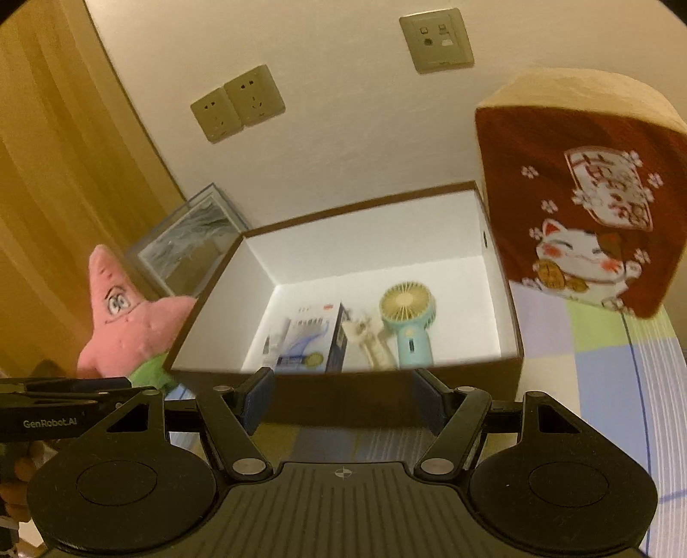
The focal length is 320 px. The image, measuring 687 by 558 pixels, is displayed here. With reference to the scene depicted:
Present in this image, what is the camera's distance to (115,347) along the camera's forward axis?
1.206ft

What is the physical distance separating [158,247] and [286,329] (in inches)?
12.11

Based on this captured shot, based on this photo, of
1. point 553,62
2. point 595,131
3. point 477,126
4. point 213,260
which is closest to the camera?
point 595,131

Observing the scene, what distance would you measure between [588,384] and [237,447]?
329 mm

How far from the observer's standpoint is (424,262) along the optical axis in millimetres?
451

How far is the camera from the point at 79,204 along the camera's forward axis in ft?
1.27

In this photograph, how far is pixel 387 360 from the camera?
0.33 meters

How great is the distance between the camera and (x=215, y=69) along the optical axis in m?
0.41

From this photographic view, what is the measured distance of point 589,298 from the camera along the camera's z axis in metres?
0.29

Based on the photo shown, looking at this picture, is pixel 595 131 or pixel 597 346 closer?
pixel 595 131

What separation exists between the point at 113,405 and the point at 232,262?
1.018ft

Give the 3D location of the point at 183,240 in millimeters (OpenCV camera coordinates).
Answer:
(-299, -105, 542)

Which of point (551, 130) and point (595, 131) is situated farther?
point (551, 130)

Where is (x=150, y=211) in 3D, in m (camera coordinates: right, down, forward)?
(-0.381, -0.168, 0.535)

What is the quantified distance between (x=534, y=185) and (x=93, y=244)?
0.64 metres

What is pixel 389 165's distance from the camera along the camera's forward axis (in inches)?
19.16

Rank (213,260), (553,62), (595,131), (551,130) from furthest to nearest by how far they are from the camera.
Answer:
(213,260)
(553,62)
(551,130)
(595,131)

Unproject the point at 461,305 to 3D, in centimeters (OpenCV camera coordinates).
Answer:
(14.6, 1.1, 37.8)

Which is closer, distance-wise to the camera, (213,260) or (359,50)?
(359,50)

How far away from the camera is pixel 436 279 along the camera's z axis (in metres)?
0.42

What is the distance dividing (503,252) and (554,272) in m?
0.07

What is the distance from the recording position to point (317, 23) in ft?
1.10

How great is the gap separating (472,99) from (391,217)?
0.22 m
